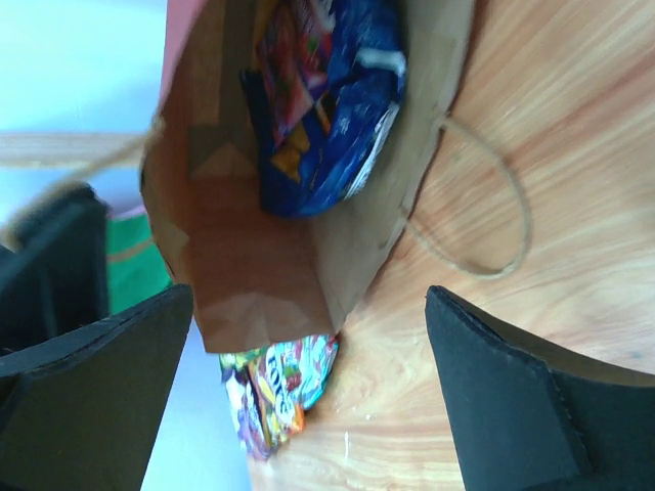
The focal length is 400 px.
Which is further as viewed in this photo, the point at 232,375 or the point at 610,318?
the point at 232,375

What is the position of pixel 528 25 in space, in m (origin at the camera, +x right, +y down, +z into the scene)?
(0.100, -0.107, 0.193)

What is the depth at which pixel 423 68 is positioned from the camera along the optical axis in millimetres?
248

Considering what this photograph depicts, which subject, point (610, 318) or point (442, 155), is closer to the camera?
point (610, 318)

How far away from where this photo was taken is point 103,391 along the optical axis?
9.0 centimetres

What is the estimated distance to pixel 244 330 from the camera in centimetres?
33.7

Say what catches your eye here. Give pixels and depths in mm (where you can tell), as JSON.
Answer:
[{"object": "paper bag", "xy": [256, 246], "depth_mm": 418}, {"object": "blue chip bag", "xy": [328, 102]}]

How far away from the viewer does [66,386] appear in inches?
3.03

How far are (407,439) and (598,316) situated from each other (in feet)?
0.642

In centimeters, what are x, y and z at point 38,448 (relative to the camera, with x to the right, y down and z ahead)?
(-5.1, 3.7, 7.0)

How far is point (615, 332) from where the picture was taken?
17.1 centimetres

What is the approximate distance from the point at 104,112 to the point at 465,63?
661 millimetres

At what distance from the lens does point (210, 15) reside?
40.8cm

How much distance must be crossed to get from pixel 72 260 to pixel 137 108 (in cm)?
62.2

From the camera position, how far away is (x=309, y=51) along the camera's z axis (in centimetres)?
32.0

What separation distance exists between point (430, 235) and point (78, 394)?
0.230 metres

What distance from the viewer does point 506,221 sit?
0.710 ft

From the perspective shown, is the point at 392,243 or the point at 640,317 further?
the point at 392,243
